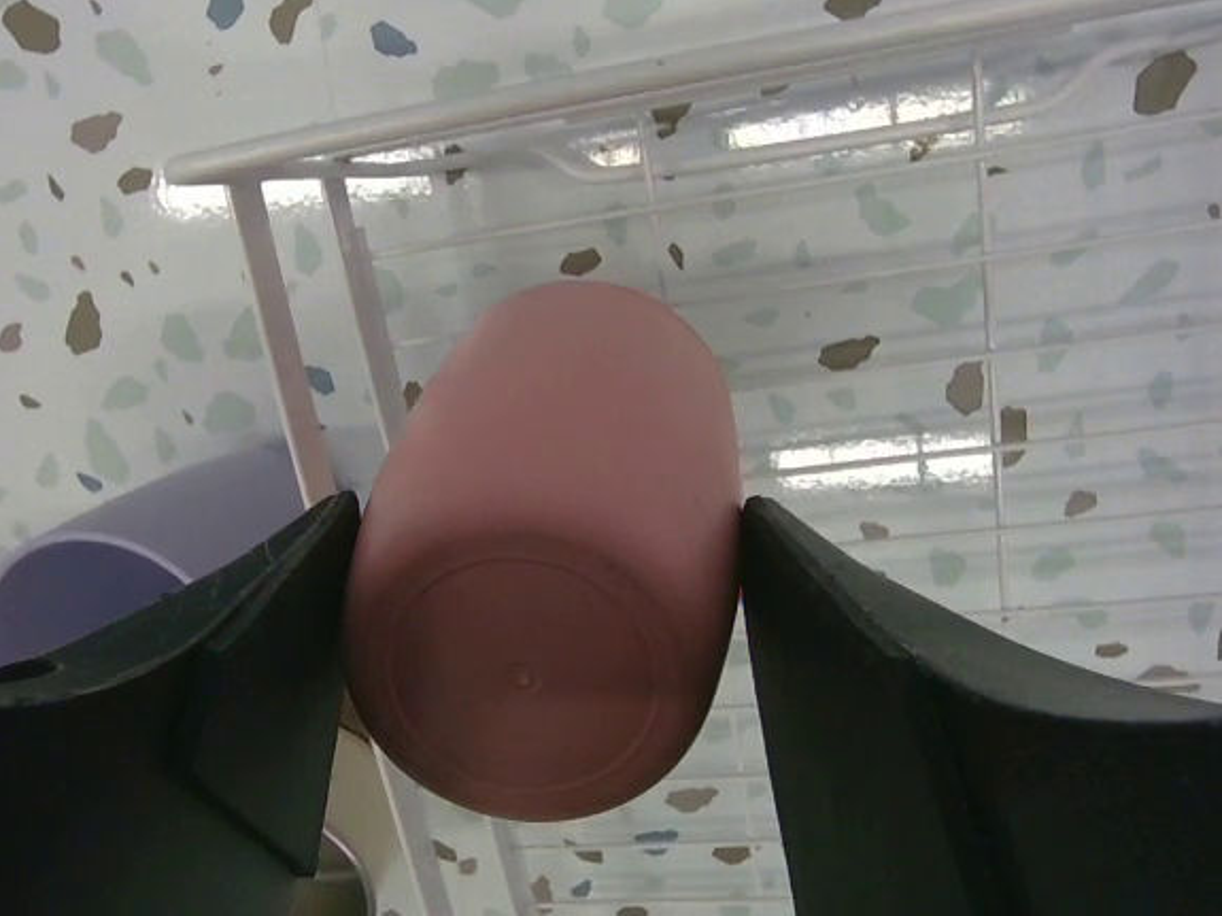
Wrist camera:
The width across the pink cup at pixel column 545, row 581 works out to 0.056m.
Checking the pink cup at pixel column 545, row 581 against the dish rack at pixel column 931, row 224, the one with less depth is the pink cup.
